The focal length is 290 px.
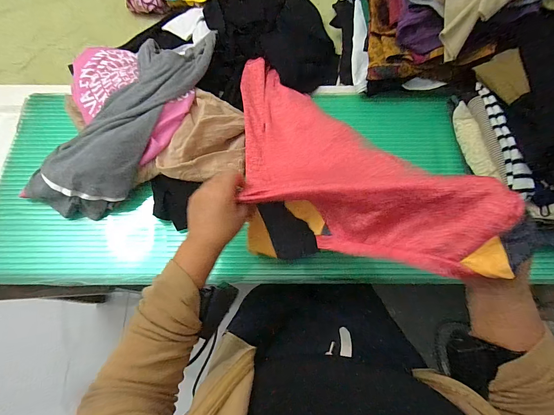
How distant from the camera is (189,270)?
1.178ft

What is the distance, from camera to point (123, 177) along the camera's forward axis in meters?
0.53

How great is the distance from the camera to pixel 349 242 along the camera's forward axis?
1.219ft

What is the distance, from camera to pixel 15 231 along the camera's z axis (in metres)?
0.55

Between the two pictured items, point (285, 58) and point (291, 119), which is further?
point (285, 58)

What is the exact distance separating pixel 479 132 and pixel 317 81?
346mm

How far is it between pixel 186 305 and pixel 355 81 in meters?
0.55

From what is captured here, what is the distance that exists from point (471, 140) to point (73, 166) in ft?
2.37

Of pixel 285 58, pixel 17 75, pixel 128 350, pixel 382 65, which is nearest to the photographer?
pixel 128 350

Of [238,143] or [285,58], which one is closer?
[238,143]

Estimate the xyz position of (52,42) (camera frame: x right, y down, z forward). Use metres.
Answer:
(-0.596, -0.439, 0.770)

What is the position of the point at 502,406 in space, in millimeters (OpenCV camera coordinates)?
(231, 203, 296)

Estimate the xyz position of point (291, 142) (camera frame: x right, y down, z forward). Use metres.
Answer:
(0.027, -0.118, 0.526)

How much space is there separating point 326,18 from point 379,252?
26.79 inches

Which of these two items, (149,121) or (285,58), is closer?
(149,121)

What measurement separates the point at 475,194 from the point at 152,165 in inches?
19.85

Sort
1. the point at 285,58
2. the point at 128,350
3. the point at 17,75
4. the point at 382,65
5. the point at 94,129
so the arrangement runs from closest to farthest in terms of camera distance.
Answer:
1. the point at 128,350
2. the point at 94,129
3. the point at 382,65
4. the point at 285,58
5. the point at 17,75

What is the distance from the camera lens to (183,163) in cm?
52.4

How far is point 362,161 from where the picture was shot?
407 mm

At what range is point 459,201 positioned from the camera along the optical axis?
0.936 feet

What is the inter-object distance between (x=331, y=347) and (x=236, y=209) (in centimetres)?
23.9

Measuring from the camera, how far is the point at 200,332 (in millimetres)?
372

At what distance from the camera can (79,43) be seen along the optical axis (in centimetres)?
77.3
